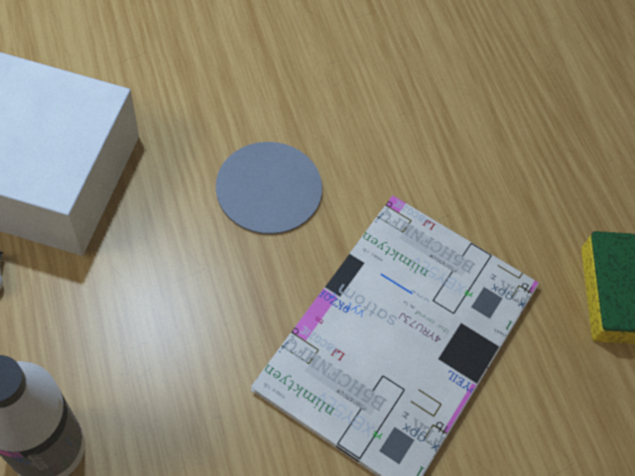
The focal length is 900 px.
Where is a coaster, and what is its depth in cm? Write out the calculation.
Location: (268, 187)
Edge pixels: (215, 188), (320, 188)
Apparent span = 320 - 215 = 105 px
Actual span ≈ 9.5 cm
Distance = focal length × actual span / apparent span = 900 × 9.5 / 105 = 81.4 cm
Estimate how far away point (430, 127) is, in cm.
85.6
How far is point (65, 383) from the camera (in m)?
0.713
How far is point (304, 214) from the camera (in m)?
0.796
